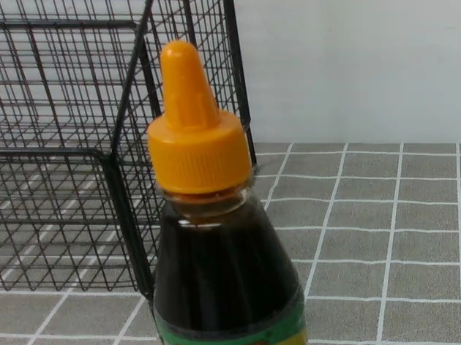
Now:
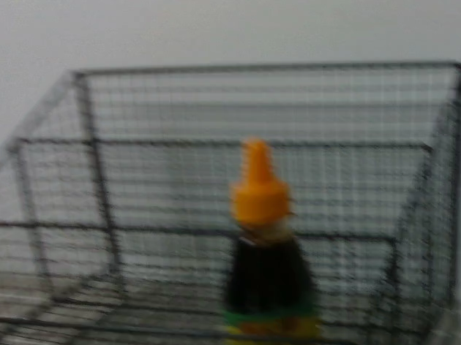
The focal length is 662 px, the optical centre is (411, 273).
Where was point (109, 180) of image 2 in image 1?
out of view
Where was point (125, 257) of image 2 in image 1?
out of view
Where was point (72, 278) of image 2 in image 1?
out of view
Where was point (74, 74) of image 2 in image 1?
out of view
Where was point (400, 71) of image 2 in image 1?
out of view
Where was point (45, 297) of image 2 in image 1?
out of view
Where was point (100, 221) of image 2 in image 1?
out of view
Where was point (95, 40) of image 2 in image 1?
out of view
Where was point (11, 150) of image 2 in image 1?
out of view
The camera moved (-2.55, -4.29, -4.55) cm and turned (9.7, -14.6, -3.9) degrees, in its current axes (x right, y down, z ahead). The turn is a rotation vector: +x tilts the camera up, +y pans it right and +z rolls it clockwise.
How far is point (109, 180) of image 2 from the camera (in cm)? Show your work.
Same point in image 1: out of view, so can't triangulate
Estimated depth ~ 66.9 cm
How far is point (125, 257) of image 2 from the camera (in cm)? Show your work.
Same point in image 1: out of view, so can't triangulate
Estimated depth ~ 72.2 cm
